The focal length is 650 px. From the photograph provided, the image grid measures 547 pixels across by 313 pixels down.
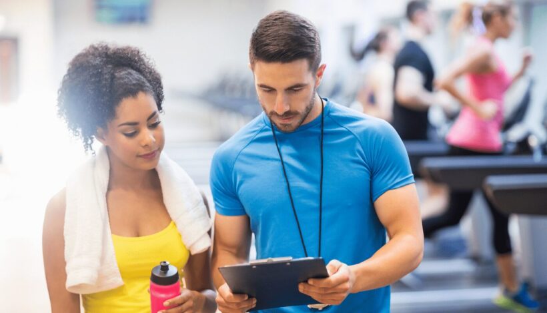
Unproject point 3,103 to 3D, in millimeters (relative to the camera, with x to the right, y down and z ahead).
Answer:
(-4425, -864, 10703)

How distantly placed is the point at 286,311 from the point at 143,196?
0.44m

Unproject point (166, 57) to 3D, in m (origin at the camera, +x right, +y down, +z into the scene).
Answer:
(-2.27, -2.10, 13.85)

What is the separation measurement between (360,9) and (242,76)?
14.5 ft

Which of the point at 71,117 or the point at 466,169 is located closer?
the point at 71,117

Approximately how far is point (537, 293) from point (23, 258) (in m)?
3.36

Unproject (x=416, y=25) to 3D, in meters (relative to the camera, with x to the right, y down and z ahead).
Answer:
(0.89, -0.81, 4.05)

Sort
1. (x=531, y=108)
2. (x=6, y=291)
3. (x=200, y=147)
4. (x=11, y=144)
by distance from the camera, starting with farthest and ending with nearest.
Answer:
(x=200, y=147)
(x=11, y=144)
(x=531, y=108)
(x=6, y=291)

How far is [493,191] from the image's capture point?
9.12 ft

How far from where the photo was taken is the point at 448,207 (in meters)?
3.65

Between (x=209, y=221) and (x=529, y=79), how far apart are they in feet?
9.35

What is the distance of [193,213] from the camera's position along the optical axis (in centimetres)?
156

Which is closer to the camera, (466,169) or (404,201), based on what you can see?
(404,201)

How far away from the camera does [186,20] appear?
45.4 ft

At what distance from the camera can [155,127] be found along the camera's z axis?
1.50 meters

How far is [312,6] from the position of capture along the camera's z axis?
10.3 meters

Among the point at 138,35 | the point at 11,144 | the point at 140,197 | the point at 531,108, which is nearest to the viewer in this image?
the point at 140,197

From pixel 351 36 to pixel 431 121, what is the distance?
3280mm

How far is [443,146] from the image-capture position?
3.96 meters

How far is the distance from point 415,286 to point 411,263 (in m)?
2.64

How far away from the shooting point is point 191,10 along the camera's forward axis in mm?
13844

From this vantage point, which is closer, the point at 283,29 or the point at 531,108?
the point at 283,29

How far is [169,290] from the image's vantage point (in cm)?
136
